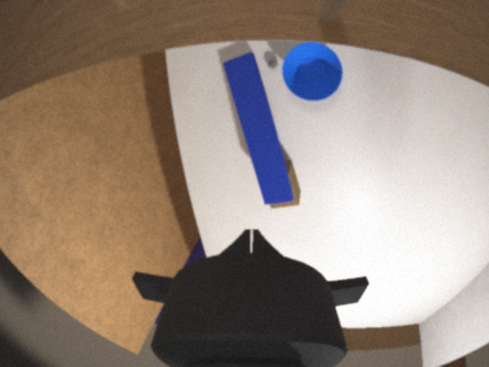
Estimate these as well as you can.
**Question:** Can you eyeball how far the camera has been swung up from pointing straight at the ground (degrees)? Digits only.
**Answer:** 39

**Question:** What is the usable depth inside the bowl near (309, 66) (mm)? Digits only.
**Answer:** 35

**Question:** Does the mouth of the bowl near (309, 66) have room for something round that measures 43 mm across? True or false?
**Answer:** true

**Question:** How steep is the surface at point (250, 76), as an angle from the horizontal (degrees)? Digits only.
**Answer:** 13

